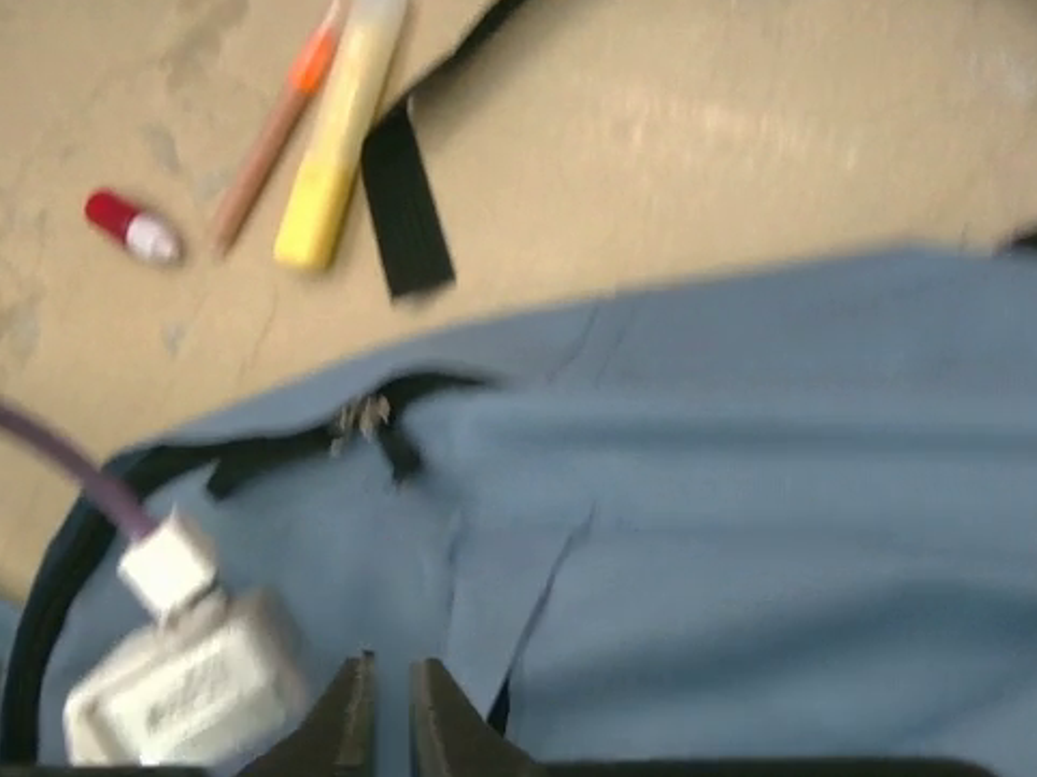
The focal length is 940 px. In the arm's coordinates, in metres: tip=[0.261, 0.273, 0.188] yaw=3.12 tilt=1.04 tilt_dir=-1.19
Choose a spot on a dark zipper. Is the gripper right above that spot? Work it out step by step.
Dark zipper: at (254, 455)
Spot straight below the gripper: (572, 653)
Gap right in the picture ≈ -0.117 m
Gap up in the picture ≈ 0.058 m
Picture right, in the arm's axes = (cos(yaw), sin(yaw)) = (cos(3.12), sin(3.12)) = (-1.000, 0.022)
Picture up, in the arm's axes = (-sin(yaw), cos(yaw)) = (-0.022, -1.000)
Move = gap right · picture right + gap up · picture up = -0.117 · (-1.000, 0.022) + 0.058 · (-0.022, -1.000) = (0.116, -0.061) m
New position = tip + move = (0.261, 0.273) + (0.116, -0.061) = (0.377, 0.212) m
Length of the move = √(0.116² + (-0.061)²) = 0.131 m
Lined up (within 0.02 m)? 0.131 ≥ 0.02, so no
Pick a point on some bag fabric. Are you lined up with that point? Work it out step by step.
Bag fabric: at (863, 504)
Spot straight below the gripper: (572, 653)
Gap right in the picture ≈ 0.060 m
Gap up in the picture ≈ 0.029 m
Picture right, in the arm's axes = (cos(yaw), sin(yaw)) = (cos(3.12), sin(3.12)) = (-1.000, 0.022)
Picture up, in the arm's axes = (-sin(yaw), cos(yaw)) = (-0.022, -1.000)
Move = gap right · picture right + gap up · picture up = 0.060 · (-1.000, 0.022) + 0.029 · (-0.022, -1.000) = (-0.061, -0.028) m
New position = tip + move = (0.261, 0.273) + (-0.061, -0.028) = (0.200, 0.245) m
Length of the move = √((-0.061)² + (-0.028)²) = 0.067 m
Lined up (within 0.02 m)? 0.067 ≥ 0.02, so no
